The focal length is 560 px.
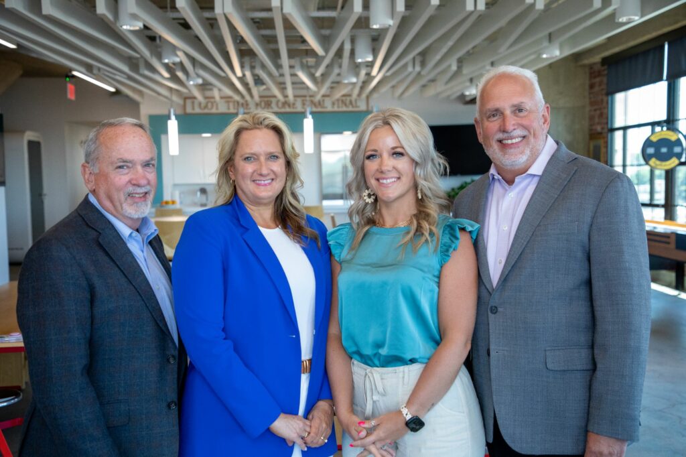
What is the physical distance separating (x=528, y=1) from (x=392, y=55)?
9.67 ft

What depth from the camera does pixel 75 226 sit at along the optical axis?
1712mm

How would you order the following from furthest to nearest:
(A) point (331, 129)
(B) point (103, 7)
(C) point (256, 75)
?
(A) point (331, 129) → (C) point (256, 75) → (B) point (103, 7)

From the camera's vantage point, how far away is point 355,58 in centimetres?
816

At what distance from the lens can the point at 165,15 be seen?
6.61 metres

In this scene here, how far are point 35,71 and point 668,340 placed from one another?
13984 mm

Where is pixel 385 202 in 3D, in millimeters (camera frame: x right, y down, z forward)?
(156, -97, 2043)

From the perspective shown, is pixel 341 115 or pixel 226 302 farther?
pixel 341 115

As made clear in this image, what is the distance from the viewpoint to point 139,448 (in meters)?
1.69

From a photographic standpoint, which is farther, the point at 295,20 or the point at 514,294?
the point at 295,20

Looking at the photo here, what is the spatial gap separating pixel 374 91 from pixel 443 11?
6.28 m

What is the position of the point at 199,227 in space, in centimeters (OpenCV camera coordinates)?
(-47, 0, 183)

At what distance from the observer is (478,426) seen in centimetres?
190

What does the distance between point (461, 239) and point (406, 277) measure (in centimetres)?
23

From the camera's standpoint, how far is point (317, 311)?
1966 mm

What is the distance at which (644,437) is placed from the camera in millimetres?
4141

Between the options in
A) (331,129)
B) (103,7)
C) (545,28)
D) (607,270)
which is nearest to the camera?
(607,270)

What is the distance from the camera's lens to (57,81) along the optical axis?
14.2m

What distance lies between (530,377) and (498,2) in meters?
6.02

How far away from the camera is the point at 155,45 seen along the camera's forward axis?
28.4 ft

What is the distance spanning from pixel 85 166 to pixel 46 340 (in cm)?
61

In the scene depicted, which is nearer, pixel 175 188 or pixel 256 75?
pixel 256 75

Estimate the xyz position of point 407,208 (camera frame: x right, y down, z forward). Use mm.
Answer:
(237, -75, 2043)
